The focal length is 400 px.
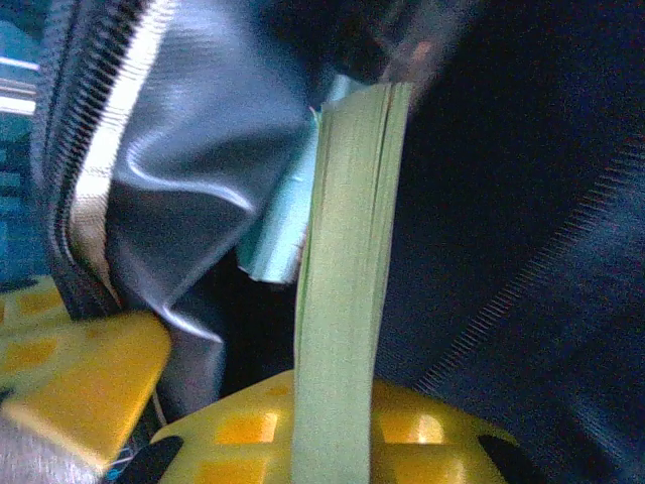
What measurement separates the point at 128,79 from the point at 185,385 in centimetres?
9.5

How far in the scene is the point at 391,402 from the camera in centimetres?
7.4

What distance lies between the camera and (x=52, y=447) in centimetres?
8.7

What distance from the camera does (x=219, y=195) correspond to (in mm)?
98

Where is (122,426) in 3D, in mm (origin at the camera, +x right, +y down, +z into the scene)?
(-51, 46, 99)

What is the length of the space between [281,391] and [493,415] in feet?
0.419

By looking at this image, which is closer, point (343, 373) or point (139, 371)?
point (343, 373)

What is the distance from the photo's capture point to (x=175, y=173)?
0.292 ft

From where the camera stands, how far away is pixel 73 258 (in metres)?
0.092

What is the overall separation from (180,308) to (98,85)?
2.41 inches

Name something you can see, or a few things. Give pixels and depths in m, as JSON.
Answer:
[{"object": "lime-green book", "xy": [348, 252], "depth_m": 0.059}]

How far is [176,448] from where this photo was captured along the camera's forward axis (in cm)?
6.0

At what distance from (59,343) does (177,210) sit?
4.4cm

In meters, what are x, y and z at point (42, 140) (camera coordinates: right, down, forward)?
(-0.057, -0.021, 0.079)

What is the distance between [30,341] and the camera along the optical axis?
97 millimetres

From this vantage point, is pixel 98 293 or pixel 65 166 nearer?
pixel 65 166

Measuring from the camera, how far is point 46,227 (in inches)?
3.40

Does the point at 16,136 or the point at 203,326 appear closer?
the point at 203,326
